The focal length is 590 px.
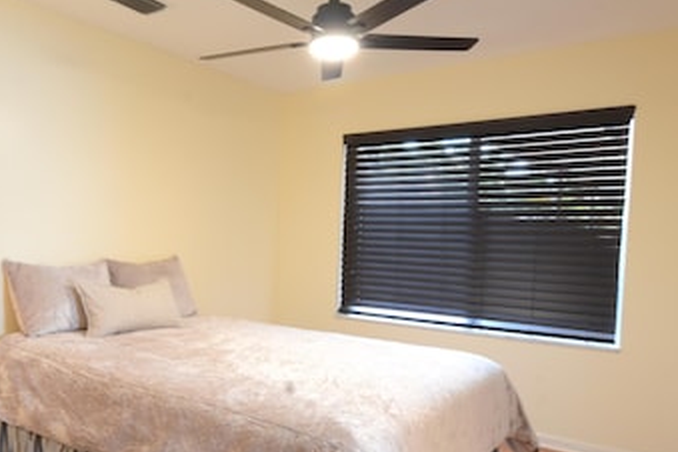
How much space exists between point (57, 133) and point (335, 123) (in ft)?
7.18

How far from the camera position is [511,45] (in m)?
3.82

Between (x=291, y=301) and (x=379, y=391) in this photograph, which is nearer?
(x=379, y=391)

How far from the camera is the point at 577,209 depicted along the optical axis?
12.6 feet

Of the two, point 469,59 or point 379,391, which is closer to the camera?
point 379,391

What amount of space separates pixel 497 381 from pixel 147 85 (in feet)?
8.55

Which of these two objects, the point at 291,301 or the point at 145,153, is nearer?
the point at 145,153

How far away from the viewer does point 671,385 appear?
356 centimetres

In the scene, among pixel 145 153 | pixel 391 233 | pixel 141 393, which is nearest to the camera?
pixel 141 393

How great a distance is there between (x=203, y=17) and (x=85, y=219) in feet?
4.21

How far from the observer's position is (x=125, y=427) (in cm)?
206

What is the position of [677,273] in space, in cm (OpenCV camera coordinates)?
(177, 27, 357)

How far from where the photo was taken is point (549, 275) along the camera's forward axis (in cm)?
391

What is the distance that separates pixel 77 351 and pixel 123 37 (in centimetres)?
197

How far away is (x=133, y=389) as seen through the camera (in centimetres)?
209

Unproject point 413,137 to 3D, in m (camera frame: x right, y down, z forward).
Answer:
(0.47, -0.60, 4.32)

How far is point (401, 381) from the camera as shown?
2.26 meters

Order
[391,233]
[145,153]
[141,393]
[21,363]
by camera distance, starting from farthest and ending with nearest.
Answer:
[391,233] > [145,153] > [21,363] > [141,393]

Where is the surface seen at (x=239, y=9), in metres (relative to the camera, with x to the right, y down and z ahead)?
(-0.53, -1.11, 3.12)

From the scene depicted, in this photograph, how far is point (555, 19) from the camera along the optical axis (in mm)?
3429

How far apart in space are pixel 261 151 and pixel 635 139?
2432 mm

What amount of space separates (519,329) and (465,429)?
5.97ft

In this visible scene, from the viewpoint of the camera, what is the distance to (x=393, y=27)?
3462 millimetres
